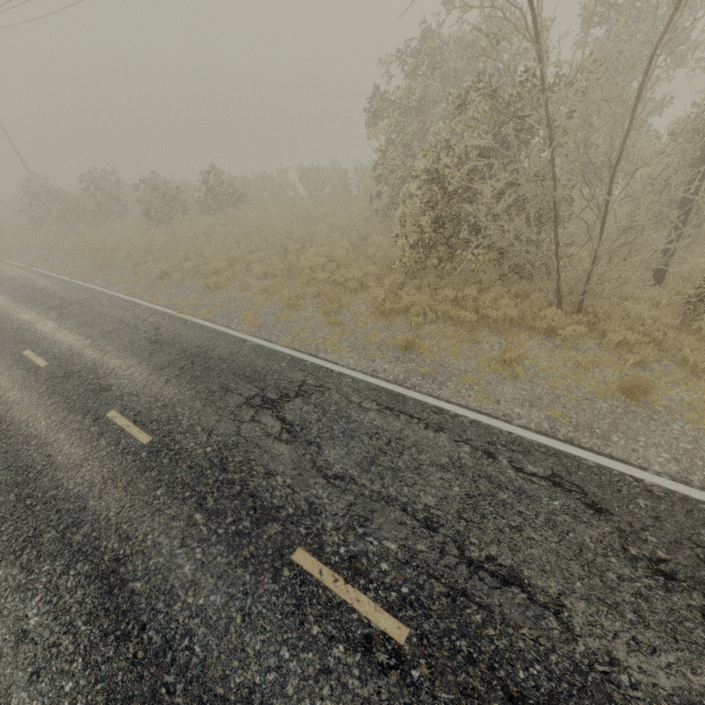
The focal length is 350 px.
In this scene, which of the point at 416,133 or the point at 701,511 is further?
the point at 416,133

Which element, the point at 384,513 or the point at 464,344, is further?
the point at 464,344

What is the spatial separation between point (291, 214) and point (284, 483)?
684 inches

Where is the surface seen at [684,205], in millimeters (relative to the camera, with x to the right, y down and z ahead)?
(7854, -3478, 8336)

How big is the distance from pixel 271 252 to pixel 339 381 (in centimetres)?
954

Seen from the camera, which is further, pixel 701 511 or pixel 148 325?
pixel 148 325

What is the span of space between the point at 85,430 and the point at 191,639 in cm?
543

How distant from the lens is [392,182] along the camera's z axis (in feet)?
46.2

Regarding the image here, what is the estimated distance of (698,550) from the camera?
432 cm

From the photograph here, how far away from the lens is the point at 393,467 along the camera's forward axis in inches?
230

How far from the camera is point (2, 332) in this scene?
12547 millimetres

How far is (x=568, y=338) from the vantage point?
7.70 m

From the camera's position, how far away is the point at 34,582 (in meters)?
5.25

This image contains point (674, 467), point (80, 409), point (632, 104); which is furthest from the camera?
point (80, 409)

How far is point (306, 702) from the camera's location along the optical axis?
3.73 meters

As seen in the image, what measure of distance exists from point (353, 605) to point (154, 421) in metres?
5.60

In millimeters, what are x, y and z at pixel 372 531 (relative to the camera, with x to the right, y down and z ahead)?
(291, 2559, 5039)

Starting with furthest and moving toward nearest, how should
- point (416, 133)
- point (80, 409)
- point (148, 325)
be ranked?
point (416, 133) > point (148, 325) > point (80, 409)

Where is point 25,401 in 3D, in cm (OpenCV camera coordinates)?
(-827, 124, 893)

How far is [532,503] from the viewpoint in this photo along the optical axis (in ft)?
16.6

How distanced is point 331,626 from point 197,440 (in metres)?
4.22
